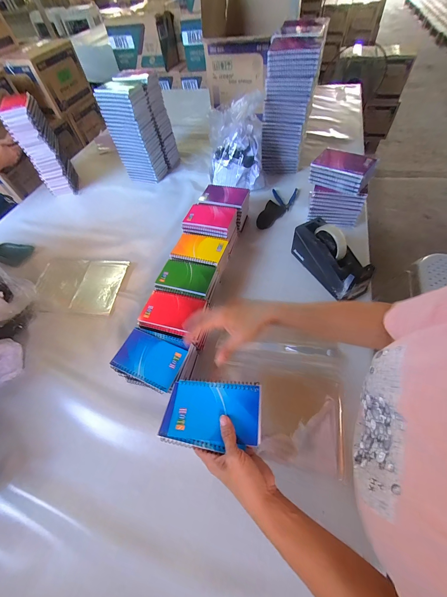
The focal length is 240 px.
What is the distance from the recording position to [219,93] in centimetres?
100.6

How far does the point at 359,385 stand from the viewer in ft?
1.503

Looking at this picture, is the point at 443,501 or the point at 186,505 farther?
the point at 186,505

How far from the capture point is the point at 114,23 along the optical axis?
1585 mm

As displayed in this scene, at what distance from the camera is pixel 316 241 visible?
55.5cm

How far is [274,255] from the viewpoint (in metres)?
0.679

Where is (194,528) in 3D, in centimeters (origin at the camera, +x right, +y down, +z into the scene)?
(-4.5, 35.4, 37.2)

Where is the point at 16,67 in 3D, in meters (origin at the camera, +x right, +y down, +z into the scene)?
(-1.079, -1.200, 1.257)

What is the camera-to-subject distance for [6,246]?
2.442 feet

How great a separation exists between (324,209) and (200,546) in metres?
0.750

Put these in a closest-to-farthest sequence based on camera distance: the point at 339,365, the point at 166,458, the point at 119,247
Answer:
the point at 166,458
the point at 339,365
the point at 119,247

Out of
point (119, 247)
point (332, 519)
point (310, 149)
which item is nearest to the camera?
point (332, 519)

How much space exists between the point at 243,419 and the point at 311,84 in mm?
820

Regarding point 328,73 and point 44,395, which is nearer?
point 44,395

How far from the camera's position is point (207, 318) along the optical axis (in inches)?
16.28

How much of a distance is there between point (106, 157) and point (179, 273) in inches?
32.80

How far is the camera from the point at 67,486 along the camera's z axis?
1.372 ft

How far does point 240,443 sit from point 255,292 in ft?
1.163

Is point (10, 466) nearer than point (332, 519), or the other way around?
point (332, 519)

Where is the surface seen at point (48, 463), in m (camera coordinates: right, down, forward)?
(-0.318, 0.299, 0.438)

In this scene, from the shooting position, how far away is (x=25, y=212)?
34.59 inches

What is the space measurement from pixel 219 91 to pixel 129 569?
4.645ft

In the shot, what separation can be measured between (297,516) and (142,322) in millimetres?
404
